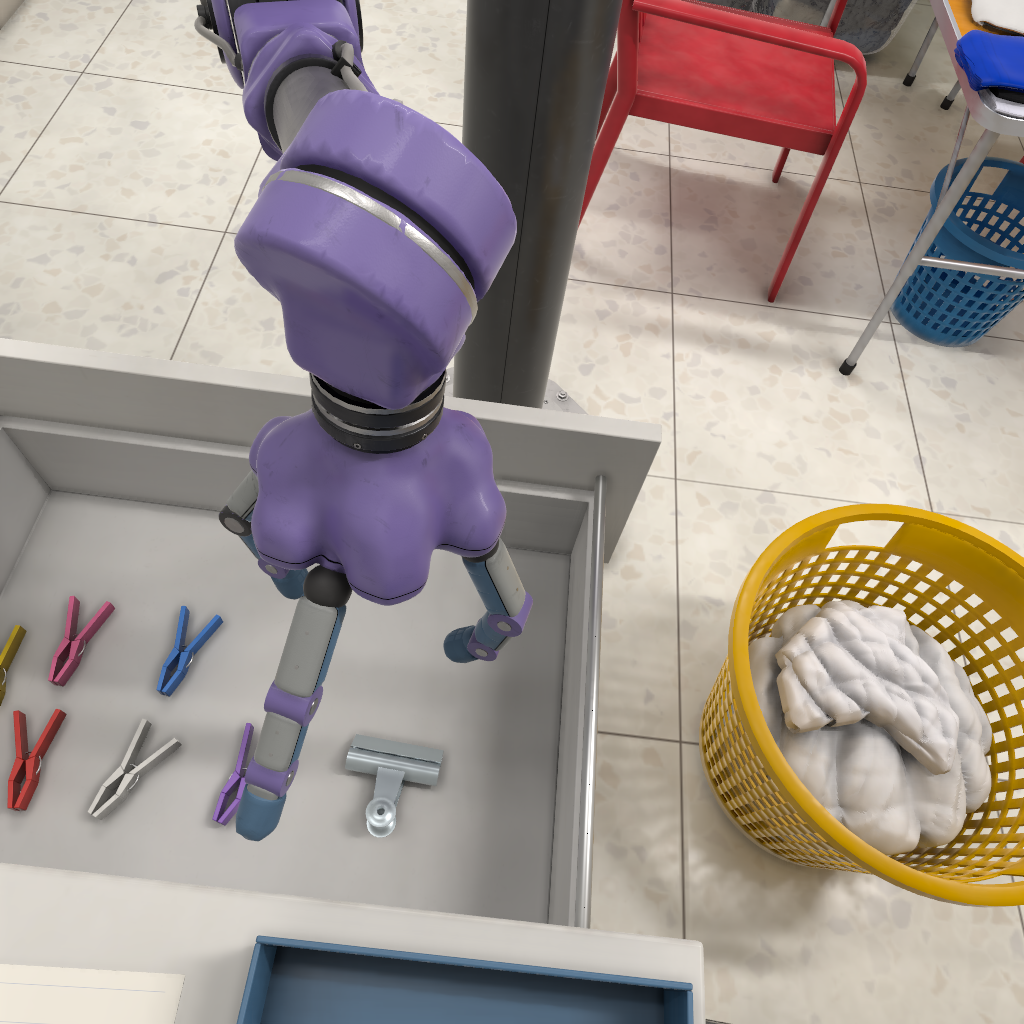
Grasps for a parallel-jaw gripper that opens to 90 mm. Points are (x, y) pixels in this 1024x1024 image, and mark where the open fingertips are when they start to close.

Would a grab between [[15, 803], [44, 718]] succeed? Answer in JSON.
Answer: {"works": false, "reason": "finger_hits_object"}

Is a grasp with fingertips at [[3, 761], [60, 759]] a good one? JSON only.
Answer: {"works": true}

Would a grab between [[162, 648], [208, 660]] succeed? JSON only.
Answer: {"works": true}

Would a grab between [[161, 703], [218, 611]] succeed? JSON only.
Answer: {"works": true}

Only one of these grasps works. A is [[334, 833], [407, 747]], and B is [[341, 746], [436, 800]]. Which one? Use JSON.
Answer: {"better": "B", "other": "slips"}

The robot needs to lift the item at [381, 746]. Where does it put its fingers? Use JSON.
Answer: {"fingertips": [[359, 793], [457, 764]]}

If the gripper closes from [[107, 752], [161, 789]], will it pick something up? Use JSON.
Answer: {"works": true}

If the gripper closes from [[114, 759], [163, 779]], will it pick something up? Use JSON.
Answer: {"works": true}

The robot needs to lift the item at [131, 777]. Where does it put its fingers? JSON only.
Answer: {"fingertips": [[111, 761], [153, 787]]}

